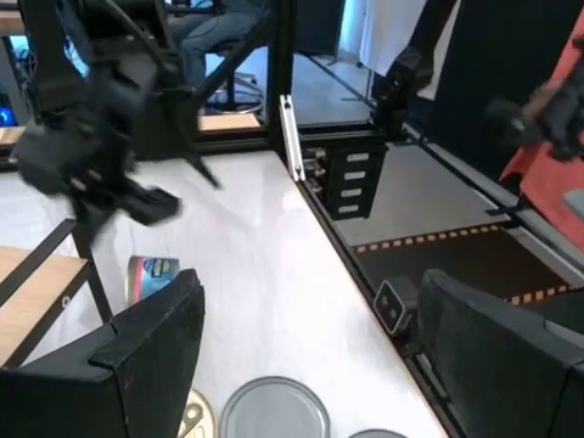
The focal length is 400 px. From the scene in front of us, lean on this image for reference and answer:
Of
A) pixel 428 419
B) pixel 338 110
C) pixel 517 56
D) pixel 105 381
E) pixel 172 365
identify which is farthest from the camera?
pixel 338 110

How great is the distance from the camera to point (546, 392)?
0.207 feet

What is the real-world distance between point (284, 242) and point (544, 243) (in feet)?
6.190

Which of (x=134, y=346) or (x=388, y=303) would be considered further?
(x=388, y=303)

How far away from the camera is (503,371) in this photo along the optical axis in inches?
2.88

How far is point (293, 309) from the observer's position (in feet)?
1.454

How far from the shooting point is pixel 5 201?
0.553 metres

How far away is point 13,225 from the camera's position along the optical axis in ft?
1.685

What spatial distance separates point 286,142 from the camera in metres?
0.691

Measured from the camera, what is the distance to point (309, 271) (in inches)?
19.52

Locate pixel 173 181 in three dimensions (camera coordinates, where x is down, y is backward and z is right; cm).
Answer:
(-6.0, -63.6, -19.4)

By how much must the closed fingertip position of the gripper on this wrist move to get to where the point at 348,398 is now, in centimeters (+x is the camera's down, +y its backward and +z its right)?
(14.6, -25.4, 4.7)

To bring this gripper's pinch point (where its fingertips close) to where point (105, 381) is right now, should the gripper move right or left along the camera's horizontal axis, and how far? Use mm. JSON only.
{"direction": "left", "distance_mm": 32}

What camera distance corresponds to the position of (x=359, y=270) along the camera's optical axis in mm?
503

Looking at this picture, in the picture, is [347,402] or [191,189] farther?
[191,189]

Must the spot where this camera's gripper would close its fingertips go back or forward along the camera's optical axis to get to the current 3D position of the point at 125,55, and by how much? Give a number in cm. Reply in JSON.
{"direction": "forward", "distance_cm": 19.6}

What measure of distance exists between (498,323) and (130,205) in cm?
35.1

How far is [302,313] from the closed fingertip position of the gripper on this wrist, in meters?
0.342

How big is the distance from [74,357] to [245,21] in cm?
235.9

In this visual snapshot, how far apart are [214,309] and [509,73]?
7.398 ft

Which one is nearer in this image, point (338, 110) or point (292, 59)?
point (292, 59)

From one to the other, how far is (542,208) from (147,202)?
2123 millimetres

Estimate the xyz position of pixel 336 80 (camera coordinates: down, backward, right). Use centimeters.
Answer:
(-126.8, -365.3, 40.3)

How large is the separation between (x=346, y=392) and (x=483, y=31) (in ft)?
7.957

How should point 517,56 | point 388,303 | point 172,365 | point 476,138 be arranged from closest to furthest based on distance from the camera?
point 172,365
point 388,303
point 517,56
point 476,138

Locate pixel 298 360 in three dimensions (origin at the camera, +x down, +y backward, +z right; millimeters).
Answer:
(141, -391, 6)

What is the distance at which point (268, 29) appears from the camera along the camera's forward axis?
0.622 meters
